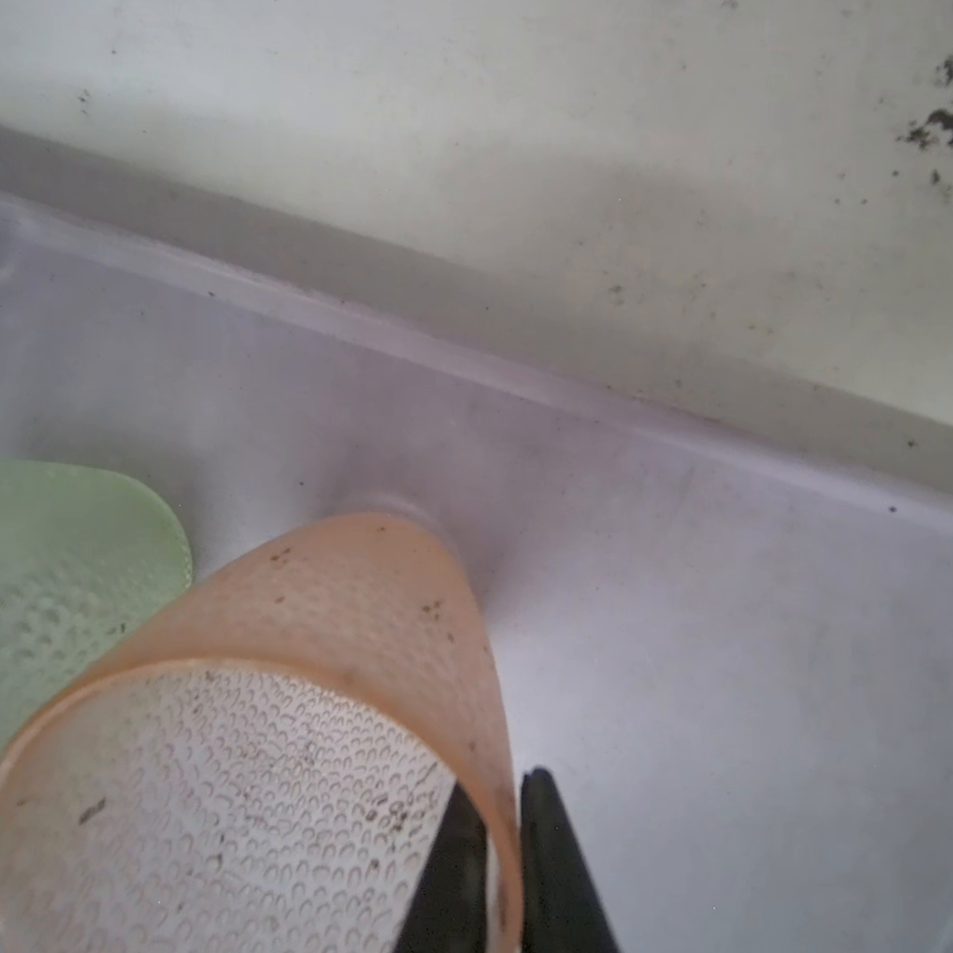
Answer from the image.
Query: Hit the frosted tumbler @ (213, 813) sideways toward the nearest side edge of the frame. Which way is that, left or right?
Result: left
Query: Which of the gripper's sides, left or right, faces the frosted tumbler @ (213, 813) from the wrist camera's view?
Result: left
